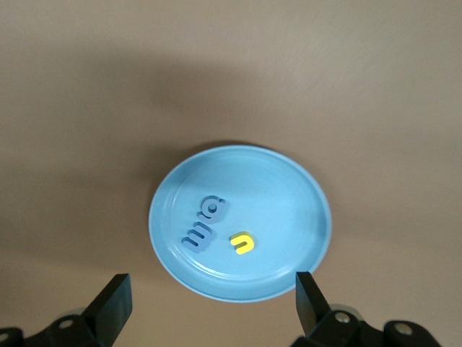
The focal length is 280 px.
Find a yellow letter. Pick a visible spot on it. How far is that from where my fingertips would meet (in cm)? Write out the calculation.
Where the fingertips would meet: pixel (214, 276), depth: about 16.4 cm
Yellow letter: pixel (243, 243), depth: about 32.7 cm
Ahead = object depth - fingertip depth = 32.7 - 16.4 = 16.3 cm
Right of the fingertips: about 2.4 cm
Down from the fingertips: about 2.1 cm
Distance = sqrt(ahead^2 + right^2 + down^2) = sqrt(16.3^2 + 2.4^2 + 2.1^2) = 16.6 cm
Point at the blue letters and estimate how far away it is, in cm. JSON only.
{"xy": [206, 233], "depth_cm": 32.0}
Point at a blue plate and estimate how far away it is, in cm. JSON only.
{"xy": [289, 188], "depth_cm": 29.8}
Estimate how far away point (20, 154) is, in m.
0.305
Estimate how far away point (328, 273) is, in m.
0.347
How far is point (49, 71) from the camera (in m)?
0.273
